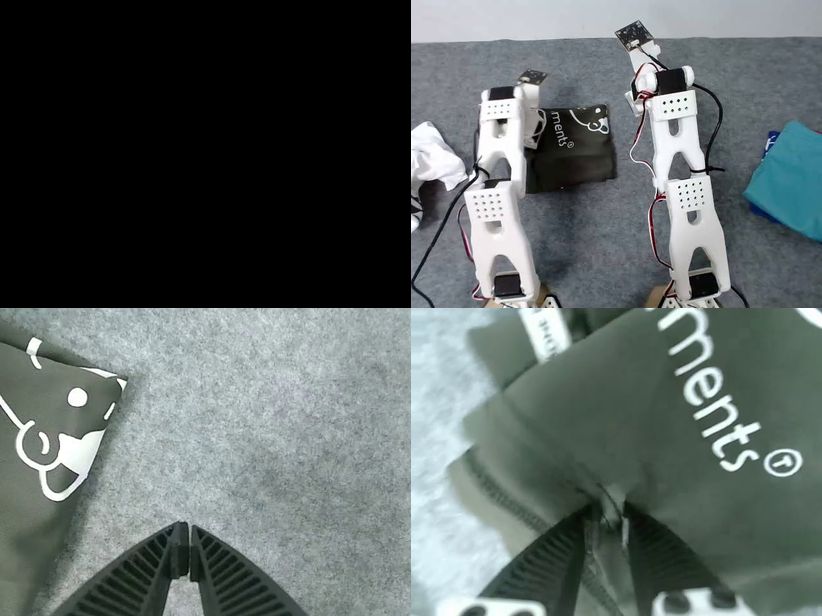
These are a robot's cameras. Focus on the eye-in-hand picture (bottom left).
**Guess how far the printed drawing near 52,455 is from the lens. A rough figure will do. Reply in plain English.**
20 cm, roughly.

**Please tell me the depth of point 361,610 as seen from the camera. A rough figure will do. Reply in plain English.**
21 cm or so.

**depth from camera for point 52,324
A rough figure will do. Reply in plain English.**
About 20 cm from the camera.

**How far back from the lens is point 404,604? A rough figure will do. Reply in plain English.**
22 cm.

**Estimate the camera's range to point 68,344. A rough figure will do. Reply in plain English.**
That's 20 cm.

**Depth estimate for point 135,464, please. A rough figure will do. Reply in plain English.**
20 cm or so.

**Along the viewing direction, how far away is point 167,515? A rough figure will do. Reply in plain English.**
Close to 20 cm.

**Guess how far point 392,322 is from the lens. A rough figure will do. Reply in plain English.**
Roughly 22 cm.

